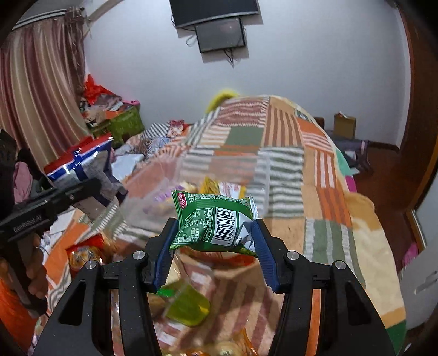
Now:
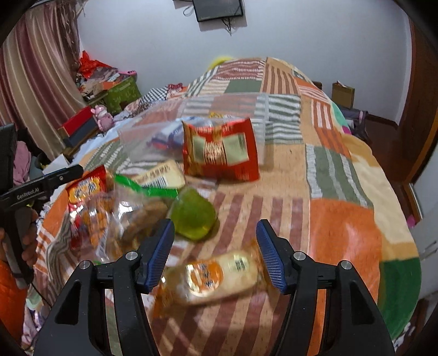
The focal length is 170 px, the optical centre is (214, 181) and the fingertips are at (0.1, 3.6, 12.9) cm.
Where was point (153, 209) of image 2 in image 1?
[152, 303]
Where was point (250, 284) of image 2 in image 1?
out of view
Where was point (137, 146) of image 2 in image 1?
[133, 208]
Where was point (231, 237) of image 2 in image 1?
[223, 325]
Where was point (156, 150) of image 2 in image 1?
[153, 216]
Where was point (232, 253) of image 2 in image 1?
[221, 345]
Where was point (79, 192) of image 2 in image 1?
[79, 258]
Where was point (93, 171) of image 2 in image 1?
[91, 238]
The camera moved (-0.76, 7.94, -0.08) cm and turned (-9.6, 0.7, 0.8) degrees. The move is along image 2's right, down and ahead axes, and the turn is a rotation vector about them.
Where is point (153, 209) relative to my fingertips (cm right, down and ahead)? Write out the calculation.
Match in image 1: (152, 303)
Lens distortion: too large to triangulate
Depth by eye ≈ 15.1 cm
Right of the camera ≈ -5.6 cm
Down from the camera ≈ 2.6 cm
From the fingertips = (right, down, depth) - fingertips = (-5.6, 2.6, 15.1) - (0.1, 3.6, 12.9) = (-5.7, -1.0, 2.2) cm
If I closed now, would that point be between the fingertips? no
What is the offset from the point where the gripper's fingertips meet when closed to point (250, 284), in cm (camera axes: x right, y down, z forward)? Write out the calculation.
Match in image 1: out of view, so can't triangulate
Depth by eye ≈ 11.2 cm
Right of the camera ≈ 2.9 cm
Down from the camera ≈ 8.0 cm
From the fingertips = (right, down, depth) - fingertips = (2.9, 8.0, 11.2) - (0.1, 3.6, 12.9) = (2.8, 4.4, -1.7) cm
If I closed now, would that point be between the fingertips? no
